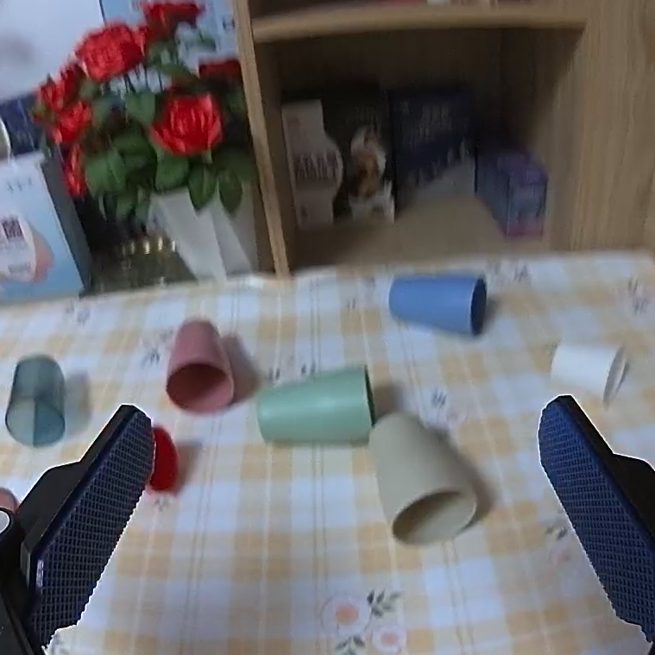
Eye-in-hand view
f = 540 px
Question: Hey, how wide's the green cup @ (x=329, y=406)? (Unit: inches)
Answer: The green cup @ (x=329, y=406): about 2.5 in.

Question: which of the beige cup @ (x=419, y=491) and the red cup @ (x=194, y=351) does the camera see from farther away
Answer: The red cup, it's more distant.

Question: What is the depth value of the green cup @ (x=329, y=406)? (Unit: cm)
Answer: Maybe 46.8 cm.

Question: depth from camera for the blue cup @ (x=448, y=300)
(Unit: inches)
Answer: Maybe 23.3 in.

